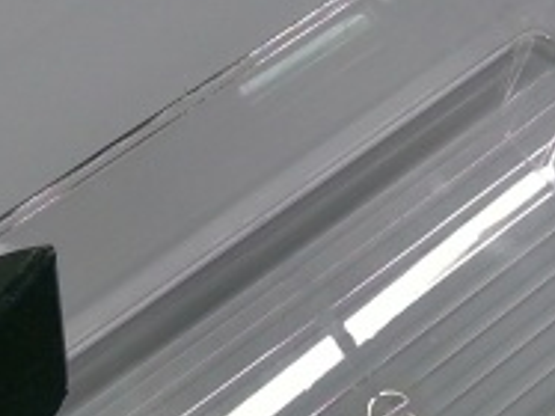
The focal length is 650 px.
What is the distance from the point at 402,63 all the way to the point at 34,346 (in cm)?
18.2

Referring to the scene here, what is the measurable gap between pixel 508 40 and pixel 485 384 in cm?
12.4

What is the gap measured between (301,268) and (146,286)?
51 millimetres

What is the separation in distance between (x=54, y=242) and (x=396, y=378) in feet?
0.401

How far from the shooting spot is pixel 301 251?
0.684ft

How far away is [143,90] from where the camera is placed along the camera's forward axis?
243 millimetres

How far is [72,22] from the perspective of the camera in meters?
0.261

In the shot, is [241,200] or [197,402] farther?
[241,200]

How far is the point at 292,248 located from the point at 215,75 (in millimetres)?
75

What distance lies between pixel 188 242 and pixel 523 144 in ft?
0.380

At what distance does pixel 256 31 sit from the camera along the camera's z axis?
0.815ft

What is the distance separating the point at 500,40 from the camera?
23.5 centimetres

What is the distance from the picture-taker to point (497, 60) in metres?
0.230

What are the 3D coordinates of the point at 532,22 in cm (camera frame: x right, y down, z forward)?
(9.2, -6.7, 23.7)

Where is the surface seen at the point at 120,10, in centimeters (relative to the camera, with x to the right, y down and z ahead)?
(-6.3, -7.9, 26.1)

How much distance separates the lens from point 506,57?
0.231 m

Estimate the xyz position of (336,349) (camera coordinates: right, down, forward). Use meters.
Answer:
(0.018, 0.043, 0.194)

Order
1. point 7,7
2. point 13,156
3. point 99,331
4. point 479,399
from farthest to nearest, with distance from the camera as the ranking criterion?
point 7,7, point 13,156, point 99,331, point 479,399

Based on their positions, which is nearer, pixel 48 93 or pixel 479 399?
pixel 479 399

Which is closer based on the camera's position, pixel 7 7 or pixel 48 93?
pixel 48 93

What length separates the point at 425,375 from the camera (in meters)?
0.188

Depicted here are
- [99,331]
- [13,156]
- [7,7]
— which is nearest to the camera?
[99,331]

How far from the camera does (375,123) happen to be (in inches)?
8.86
